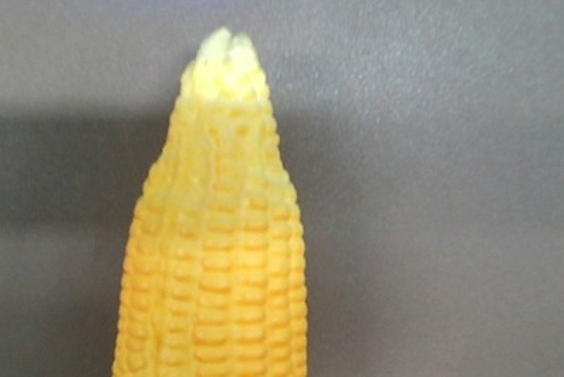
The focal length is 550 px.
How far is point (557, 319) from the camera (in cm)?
15.3
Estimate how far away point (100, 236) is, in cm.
14.1
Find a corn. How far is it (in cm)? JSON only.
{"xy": [210, 367], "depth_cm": 11.6}
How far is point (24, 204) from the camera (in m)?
0.138
